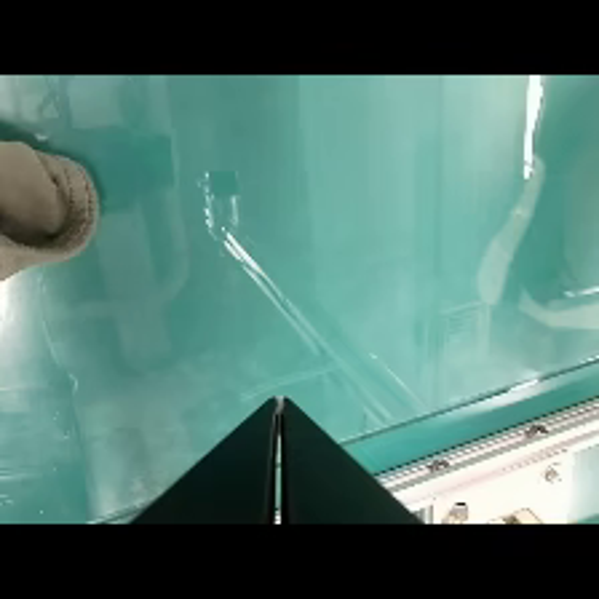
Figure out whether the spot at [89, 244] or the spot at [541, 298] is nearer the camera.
The spot at [89, 244].

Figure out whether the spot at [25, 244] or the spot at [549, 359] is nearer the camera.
The spot at [25, 244].

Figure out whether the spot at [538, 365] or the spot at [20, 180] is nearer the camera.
The spot at [20, 180].

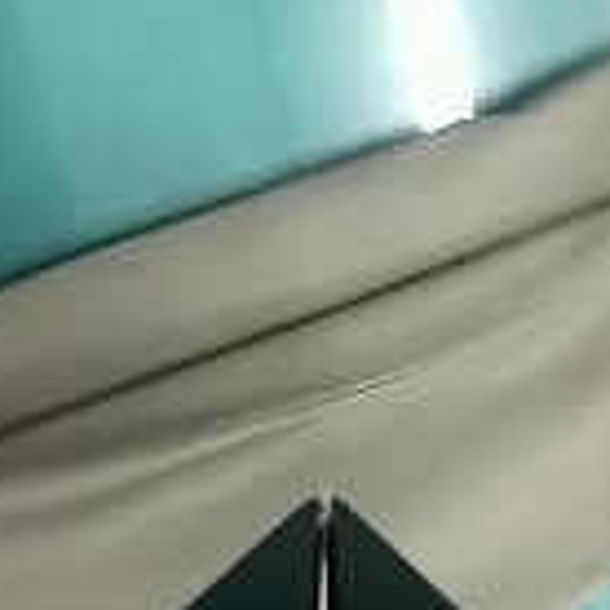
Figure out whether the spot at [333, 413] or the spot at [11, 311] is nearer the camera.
The spot at [11, 311].

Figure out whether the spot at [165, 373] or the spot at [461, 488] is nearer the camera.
The spot at [165, 373].

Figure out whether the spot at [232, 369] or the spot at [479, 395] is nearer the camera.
The spot at [232, 369].

